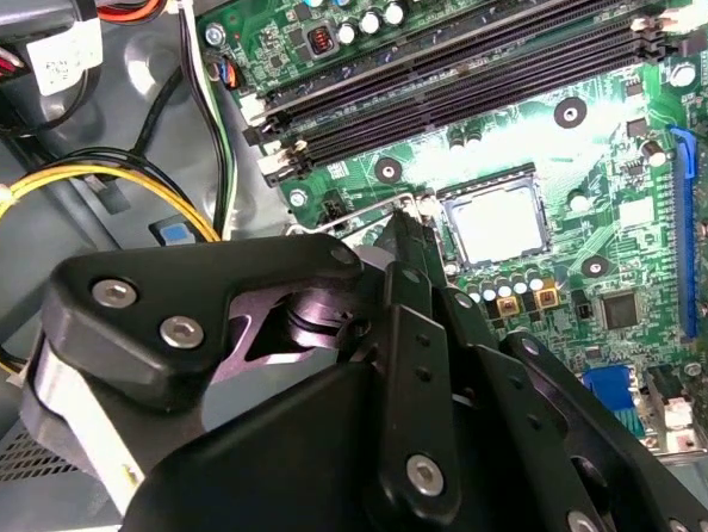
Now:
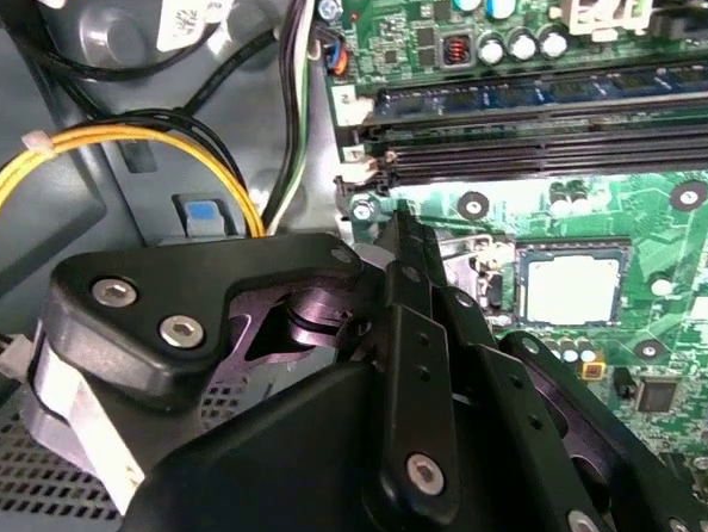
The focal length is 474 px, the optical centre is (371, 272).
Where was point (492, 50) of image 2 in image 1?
[346, 32]
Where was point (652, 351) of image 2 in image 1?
[598, 267]
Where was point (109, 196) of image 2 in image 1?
[98, 238]
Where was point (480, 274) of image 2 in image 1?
hidden
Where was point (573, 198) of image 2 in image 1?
[468, 141]
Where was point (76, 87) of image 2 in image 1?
[50, 153]
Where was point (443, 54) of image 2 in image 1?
[311, 46]
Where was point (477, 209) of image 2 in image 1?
[391, 172]
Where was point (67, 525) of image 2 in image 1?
[66, 477]
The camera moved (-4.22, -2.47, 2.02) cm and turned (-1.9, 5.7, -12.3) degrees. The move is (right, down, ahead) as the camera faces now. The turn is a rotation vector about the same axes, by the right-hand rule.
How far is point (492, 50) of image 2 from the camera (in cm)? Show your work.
Same point in image 1: (346, 32)
Lens distortion: small
Corrected for the turn = (346, 32) rotated by (1.9, -5.7, 12.3) degrees = (353, 6)
Parallax in x = 353 - 492 = -139 px
Pixels from centre = 353 - 371 = -18 px
Depth = (focal length * move right - pixels from centre * move ahead) / parallax = (474 * (-4.22) - (-18) * 2.02) / (-139) = (-2000.28 - (-36.36)) / (-139) = -1963.92 / (-139) = 14.1 cm
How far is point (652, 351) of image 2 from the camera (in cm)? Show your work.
Same point in image 1: (598, 267)
Lens distortion: small
Corrected for the turn = (598, 267) rotated by (1.9, -5.7, 12.3) degrees = (540, 293)
Parallax in x = 540 - 652 = -112 px
Pixels from centre = 540 - 371 = 169 px
Depth = (focal length * move right - pixels from centre * move ahead) / parallax = (474 * (-4.22) - 169 * 2.02) / (-112) = (-2000.28 - 341.38) / (-112) = -2341.66 / (-112) = 20.9 cm
